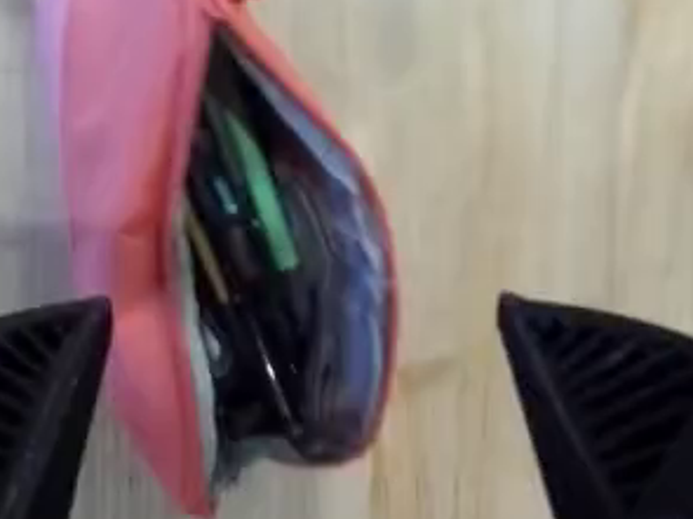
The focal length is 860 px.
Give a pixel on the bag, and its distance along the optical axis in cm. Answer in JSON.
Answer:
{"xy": [142, 189], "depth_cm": 28.8}

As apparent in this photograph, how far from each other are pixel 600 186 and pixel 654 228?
0.041 meters

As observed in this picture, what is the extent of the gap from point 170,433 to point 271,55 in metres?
0.135

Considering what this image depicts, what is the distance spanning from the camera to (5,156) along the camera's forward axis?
348 millimetres

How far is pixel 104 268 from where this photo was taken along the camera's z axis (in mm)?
302

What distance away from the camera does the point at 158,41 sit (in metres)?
0.281

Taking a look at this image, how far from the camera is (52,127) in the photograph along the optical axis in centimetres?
35.3

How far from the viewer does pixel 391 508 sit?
1.397ft

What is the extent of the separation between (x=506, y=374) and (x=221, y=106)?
0.664ft

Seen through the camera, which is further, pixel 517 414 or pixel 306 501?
pixel 517 414

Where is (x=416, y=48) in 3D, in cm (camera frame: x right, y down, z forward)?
(3.3, -10.0, 40.9)

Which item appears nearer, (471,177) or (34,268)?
(34,268)

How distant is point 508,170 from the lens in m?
0.433

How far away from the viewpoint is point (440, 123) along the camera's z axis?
41.7 cm

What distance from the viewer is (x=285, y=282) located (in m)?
0.363

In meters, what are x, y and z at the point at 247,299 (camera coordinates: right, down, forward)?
(-0.041, 0.017, 0.356)

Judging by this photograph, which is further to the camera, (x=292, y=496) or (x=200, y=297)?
(x=292, y=496)

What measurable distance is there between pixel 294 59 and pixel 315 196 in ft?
0.296
